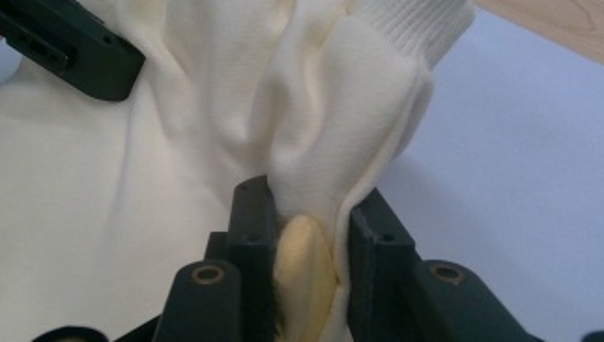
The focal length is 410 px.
Input: Tell me how far into the scene the sweatshirt at pixel <58, 243> sits, measured from the camera. Measure in inches.
Output: 5.2 inches
Input: Say which is more distant from the camera: the spot at <556, 309> or the spot at <159, 146>.
Output: The spot at <556, 309>
Input: How far does the camera sit from the spot at <507, 176>? Measure in inches.
Output: 7.3 inches
